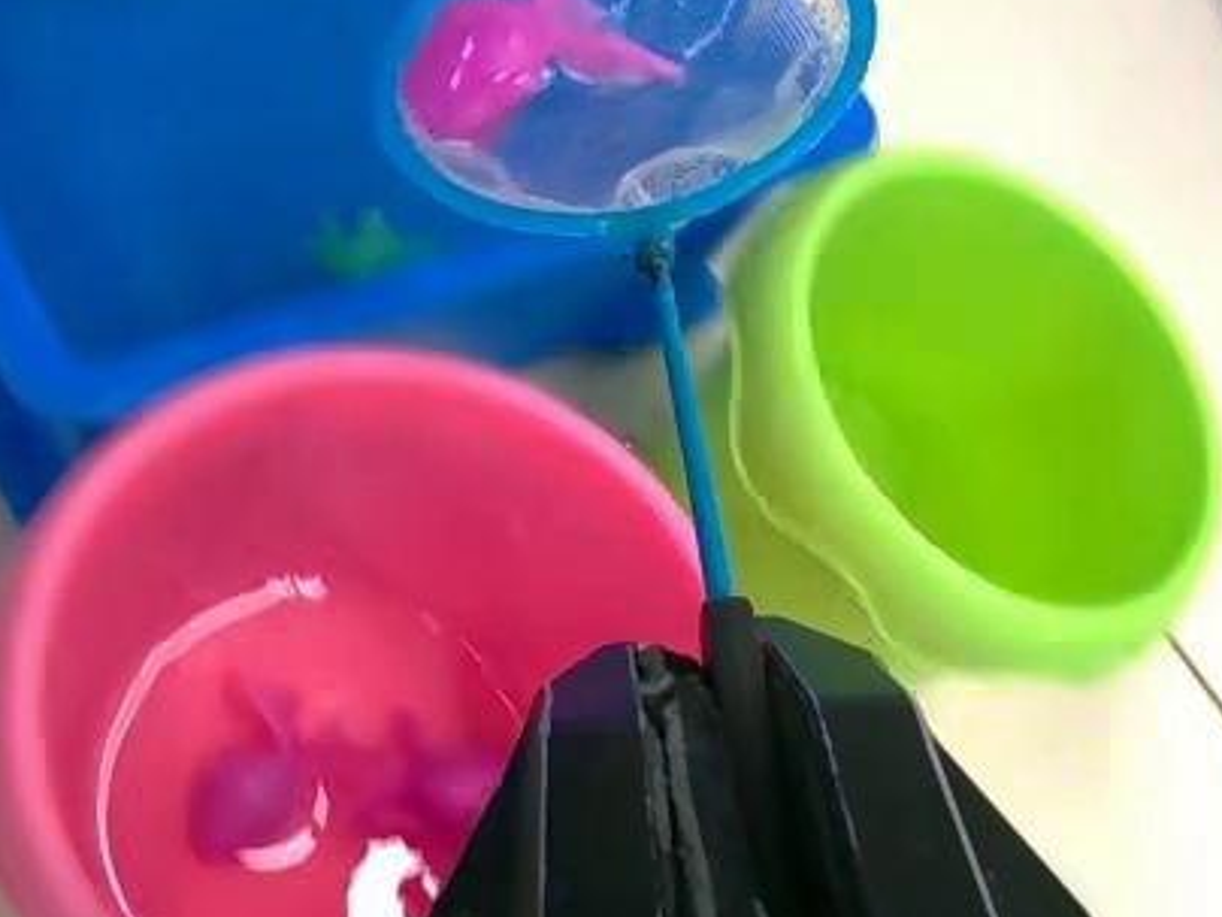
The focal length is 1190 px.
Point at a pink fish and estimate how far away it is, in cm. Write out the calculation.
Position in the image: (488, 55)
Edges: (468, 145), (594, 6)
Size in the image = √((594 - 468)² + (145 - 6)²) = 188 px
True size ≈ 3.1 cm
Distance from the camera = focal length × true size / size in the image = 1190 × 3.1 / 188 = 19.6 cm
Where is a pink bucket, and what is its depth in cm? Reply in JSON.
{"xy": [406, 500], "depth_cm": 22.1}
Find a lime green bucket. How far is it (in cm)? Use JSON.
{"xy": [966, 428], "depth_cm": 29.4}
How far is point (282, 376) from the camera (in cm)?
18.6
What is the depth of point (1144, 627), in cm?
22.8
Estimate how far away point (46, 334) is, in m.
0.190
